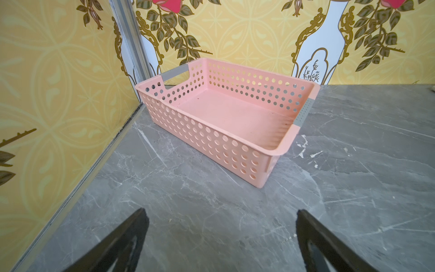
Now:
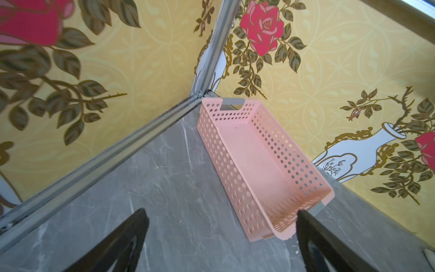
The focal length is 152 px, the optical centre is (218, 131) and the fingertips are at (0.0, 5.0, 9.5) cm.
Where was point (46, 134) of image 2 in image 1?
out of view
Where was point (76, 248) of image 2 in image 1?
out of view
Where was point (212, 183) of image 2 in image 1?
[194, 160]
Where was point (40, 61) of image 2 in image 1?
out of view
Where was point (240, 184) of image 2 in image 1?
[221, 140]
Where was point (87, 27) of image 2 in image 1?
out of view
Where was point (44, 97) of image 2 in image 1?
out of view
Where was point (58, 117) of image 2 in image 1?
out of view
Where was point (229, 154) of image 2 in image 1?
[194, 119]
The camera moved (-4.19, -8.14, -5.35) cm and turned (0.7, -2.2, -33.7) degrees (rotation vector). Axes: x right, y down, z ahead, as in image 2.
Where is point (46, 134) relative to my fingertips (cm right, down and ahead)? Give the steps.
Match in image 1: out of view, so can't triangulate
Estimated depth ≈ 20.6 cm
Right of the camera = (x − centre x) × depth / focal length = (46 − 218) × 20.6 / 152 = -23.3 cm
Down from the camera = (y − centre y) × depth / focal length = (134 − 131) × 20.6 / 152 = 0.4 cm
From the fingertips = (right, down, depth) − fingertips = (-23.3, 0.4, 20.6) − (0.0, 5.0, 9.5) = (-23.3, -4.6, 11.1) cm
If I closed now, would that point be between the fingertips? no
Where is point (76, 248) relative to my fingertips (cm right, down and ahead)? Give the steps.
Match in image 1: out of view, so can't triangulate
Estimated depth ≈ 19.1 cm
Right of the camera ≈ -17.9 cm
Down from the camera ≈ 13.8 cm
From the fingertips = (right, down, depth) − fingertips = (-17.9, 13.8, 19.1) − (0.0, 5.0, 9.5) = (-17.9, 8.8, 9.6) cm
If I closed now, would that point be between the fingertips? no
